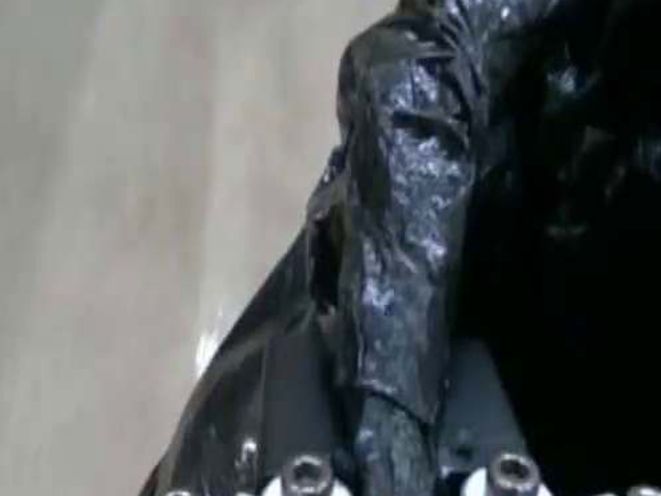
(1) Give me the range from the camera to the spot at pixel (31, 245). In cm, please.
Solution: It's roughly 55.4 cm from the lens.
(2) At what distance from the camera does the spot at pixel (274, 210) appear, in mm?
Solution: 665 mm, roughly.
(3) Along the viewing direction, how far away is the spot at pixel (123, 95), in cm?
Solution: It's 69.0 cm away.
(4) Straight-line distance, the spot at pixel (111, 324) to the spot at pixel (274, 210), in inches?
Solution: Straight line: 7.7 in.
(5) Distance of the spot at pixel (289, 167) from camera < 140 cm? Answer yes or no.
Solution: yes
